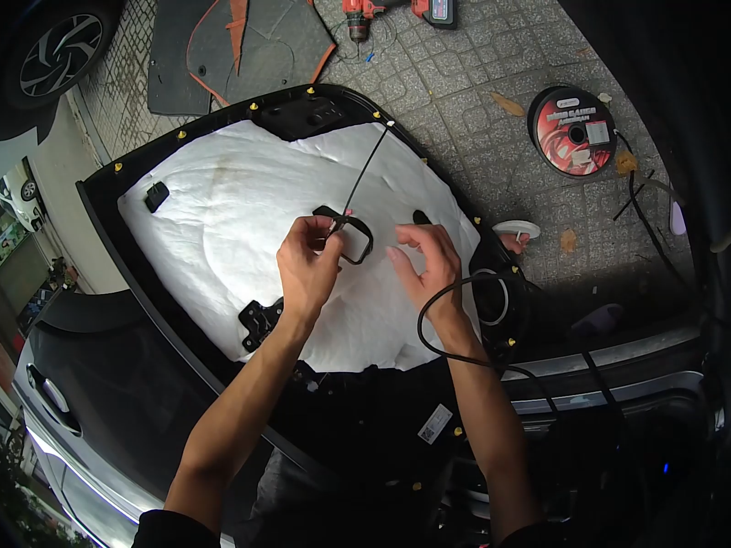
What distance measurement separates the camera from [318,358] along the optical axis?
0.38 m

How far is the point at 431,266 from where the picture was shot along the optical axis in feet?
1.01

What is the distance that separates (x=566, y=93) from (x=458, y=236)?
16.00 inches

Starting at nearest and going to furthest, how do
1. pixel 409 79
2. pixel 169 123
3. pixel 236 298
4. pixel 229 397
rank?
1. pixel 229 397
2. pixel 236 298
3. pixel 409 79
4. pixel 169 123

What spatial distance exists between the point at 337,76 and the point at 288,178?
1.355ft

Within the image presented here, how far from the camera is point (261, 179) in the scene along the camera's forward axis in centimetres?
40.3

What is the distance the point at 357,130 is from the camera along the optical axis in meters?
0.51

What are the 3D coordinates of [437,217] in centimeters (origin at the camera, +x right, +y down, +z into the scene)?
(14.2, -11.1, 53.3)

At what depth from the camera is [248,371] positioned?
0.27 meters

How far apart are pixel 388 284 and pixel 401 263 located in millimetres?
84

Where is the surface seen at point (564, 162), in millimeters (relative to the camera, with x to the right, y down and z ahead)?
(431, -246, 459)

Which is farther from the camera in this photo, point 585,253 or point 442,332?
point 585,253

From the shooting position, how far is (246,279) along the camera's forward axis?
1.262 feet

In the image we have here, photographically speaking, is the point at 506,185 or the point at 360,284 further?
the point at 506,185

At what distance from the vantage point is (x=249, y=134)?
17.31 inches

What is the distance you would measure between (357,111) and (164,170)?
0.48m

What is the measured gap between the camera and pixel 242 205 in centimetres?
39.2

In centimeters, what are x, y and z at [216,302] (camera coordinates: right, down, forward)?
(-22.1, 4.1, 37.4)

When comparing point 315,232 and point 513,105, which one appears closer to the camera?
point 315,232

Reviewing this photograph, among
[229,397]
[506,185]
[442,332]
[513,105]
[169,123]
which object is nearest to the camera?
[229,397]

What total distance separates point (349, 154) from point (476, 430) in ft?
1.61

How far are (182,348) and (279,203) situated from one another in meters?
0.26

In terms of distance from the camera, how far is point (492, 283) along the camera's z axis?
651 mm
